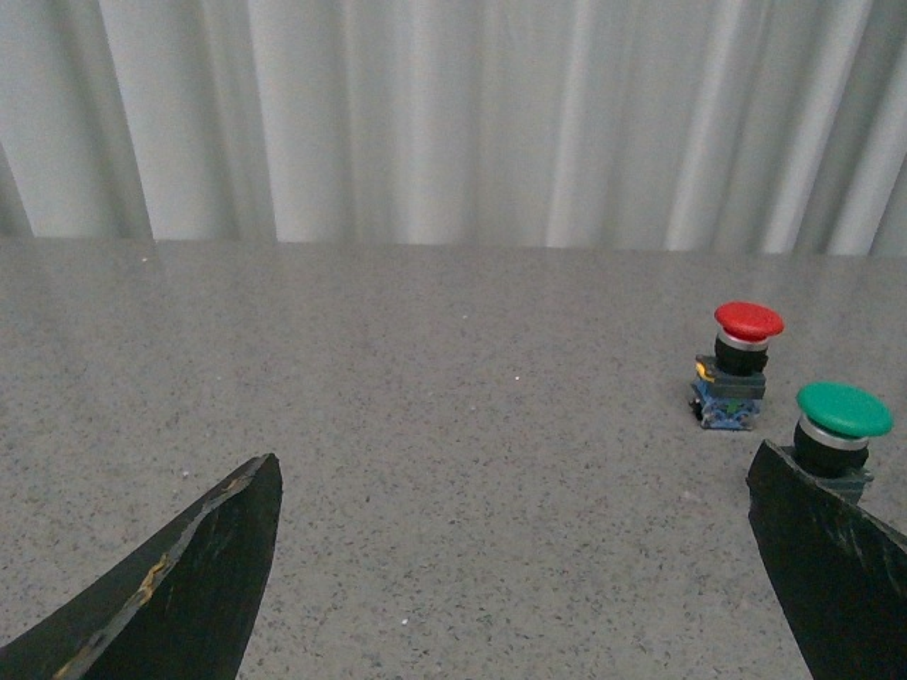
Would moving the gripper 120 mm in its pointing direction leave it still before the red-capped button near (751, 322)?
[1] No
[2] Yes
2
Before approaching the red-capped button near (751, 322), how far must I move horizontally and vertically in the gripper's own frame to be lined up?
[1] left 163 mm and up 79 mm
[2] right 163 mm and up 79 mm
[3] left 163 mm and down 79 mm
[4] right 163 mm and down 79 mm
4
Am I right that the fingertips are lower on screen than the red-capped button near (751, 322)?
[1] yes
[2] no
1
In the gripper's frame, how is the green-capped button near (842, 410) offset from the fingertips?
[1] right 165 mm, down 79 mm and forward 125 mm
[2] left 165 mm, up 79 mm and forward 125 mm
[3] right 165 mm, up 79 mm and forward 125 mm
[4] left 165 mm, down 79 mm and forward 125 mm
1
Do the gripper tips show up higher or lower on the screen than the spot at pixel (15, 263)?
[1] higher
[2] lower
2
